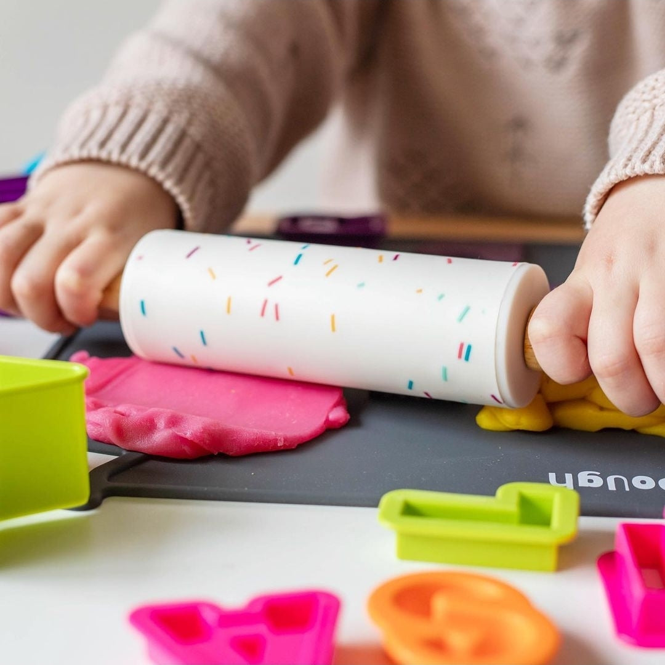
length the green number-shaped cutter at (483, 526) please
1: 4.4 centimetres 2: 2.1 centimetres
1
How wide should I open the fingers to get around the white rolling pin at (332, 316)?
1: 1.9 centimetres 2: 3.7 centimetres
2
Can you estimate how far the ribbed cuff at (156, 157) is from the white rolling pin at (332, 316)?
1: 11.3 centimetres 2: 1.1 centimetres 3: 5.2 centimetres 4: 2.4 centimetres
1
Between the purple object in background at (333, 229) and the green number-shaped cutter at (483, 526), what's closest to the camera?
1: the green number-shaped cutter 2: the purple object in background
1
